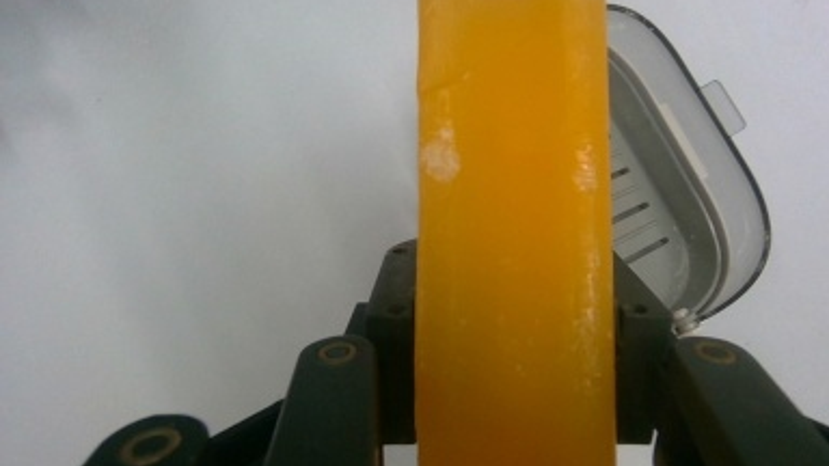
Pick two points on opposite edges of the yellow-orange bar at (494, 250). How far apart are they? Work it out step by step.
True size: about 2.9 cm
Endpoints: (419, 250), (609, 250)
Size in pixels = 609 - 419 = 190 px
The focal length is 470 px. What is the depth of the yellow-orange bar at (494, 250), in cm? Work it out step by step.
Depth = focal length * true size / size in pixels = 470 * 2.9 / 190 = 7.2 cm
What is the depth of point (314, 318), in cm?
20.4
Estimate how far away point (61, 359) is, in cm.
19.6
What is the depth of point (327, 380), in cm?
6.6
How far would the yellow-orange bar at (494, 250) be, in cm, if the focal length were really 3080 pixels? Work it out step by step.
Depth = focal length * true size / size in pixels = 3080 * 2.9 / 190 = 47.0 cm
